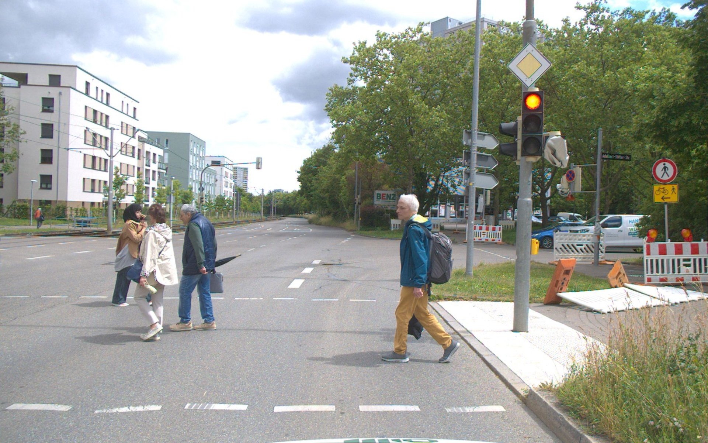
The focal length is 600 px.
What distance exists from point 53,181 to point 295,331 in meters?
71.4

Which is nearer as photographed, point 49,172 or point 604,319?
point 604,319

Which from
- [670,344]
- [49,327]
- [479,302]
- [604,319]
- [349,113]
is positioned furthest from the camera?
[349,113]

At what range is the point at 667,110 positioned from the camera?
15.9 meters

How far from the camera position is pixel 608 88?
3069 centimetres

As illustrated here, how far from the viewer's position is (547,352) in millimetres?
6659

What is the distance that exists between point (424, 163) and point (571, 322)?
42.1 m

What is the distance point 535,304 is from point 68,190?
7054cm

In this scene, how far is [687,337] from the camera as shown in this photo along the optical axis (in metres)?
4.36

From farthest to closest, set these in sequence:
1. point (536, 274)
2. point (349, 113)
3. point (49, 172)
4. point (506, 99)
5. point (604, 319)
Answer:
point (49, 172) → point (349, 113) → point (506, 99) → point (536, 274) → point (604, 319)

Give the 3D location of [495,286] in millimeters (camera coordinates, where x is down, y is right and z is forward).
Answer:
(1328, 2772, 12167)

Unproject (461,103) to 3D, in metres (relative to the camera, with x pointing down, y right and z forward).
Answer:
(-7.72, 7.20, 42.07)

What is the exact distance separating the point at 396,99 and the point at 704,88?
27.4m

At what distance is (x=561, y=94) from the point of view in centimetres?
3878

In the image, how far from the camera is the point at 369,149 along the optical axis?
50.4m

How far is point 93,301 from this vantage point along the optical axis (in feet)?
33.6

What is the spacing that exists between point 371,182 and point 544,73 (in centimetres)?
5067

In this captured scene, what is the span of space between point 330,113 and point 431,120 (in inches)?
292

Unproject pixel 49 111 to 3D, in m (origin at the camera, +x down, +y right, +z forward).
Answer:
(-11.94, -36.52, 70.18)

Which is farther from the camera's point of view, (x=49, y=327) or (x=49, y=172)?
(x=49, y=172)

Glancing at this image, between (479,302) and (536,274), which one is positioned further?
(536,274)

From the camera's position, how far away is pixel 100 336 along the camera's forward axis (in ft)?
24.7

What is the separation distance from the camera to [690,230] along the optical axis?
18166 mm
